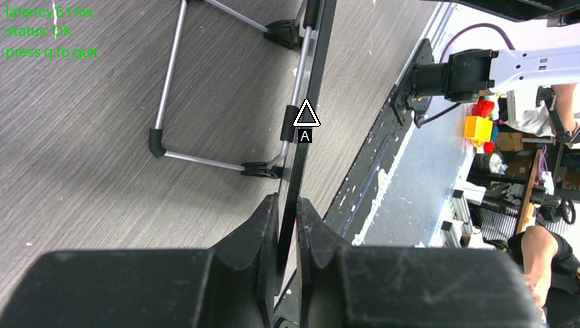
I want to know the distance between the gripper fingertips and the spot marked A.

5 centimetres.

